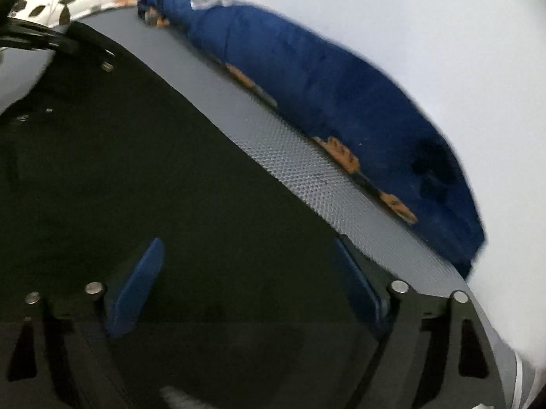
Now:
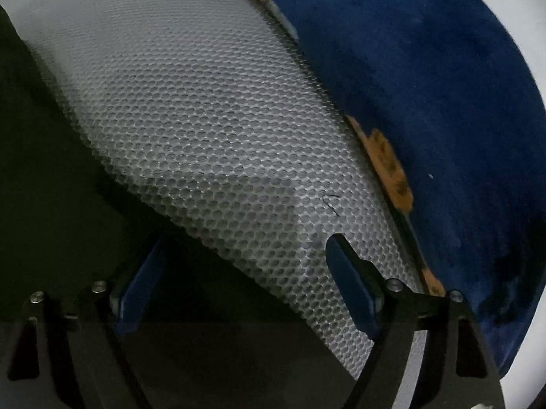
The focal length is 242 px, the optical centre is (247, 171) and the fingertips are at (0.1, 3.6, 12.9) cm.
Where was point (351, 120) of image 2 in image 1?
[315, 138]
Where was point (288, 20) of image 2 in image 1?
[267, 96]
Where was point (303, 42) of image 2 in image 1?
[280, 107]
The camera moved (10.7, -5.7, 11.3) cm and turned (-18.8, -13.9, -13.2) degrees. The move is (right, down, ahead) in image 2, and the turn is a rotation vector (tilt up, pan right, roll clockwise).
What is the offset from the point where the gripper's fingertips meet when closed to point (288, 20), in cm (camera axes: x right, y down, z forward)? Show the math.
Match in image 1: (267, 96)
Lens distortion: large, but it has little effect on this depth
With the camera's turn undone = (267, 96) rotated by (18.8, 13.9, 13.2) degrees = (370, 3)
Disparity in x = 370 − 288 = 82 px
Pixels from centre = 370 − 247 = 123 px
Depth = (focal length × move right − pixels from centre × move ahead) / disparity = (242 × 10.7 − 123 × 11.3) / 82 = (2589.4 − 1389.9) / 82 = 1199.5 / 82 = 14.6 cm
Right of the camera ≈ 2.9 cm
Down from the camera ≈ -10.7 cm
From the fingertips = (right, down, depth) − fingertips = (2.9, -10.7, 14.6) − (0.1, 3.6, 12.9) = (2.8, -14.3, 1.7) cm
Between the fingers? no
